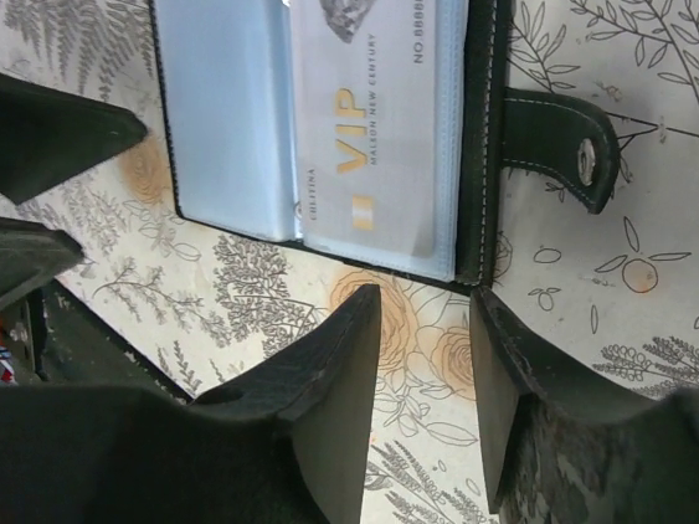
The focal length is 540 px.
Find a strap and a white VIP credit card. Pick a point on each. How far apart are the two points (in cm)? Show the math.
Strap: at (559, 135), depth ≈ 14.1 cm
White VIP credit card: at (373, 152), depth ≈ 16.7 cm
Difference in the image plane ≈ 5.1 cm
Depth difference = 16.7 - 14.1 = 2.6 cm
Straight-line distance = sqrt(difference in the image plane^2 + depth difference^2) = sqrt(5.1^2 + 2.6^2) = 5.7 cm
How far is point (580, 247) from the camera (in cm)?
14.8
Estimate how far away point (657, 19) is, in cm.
12.5
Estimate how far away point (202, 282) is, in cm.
25.2
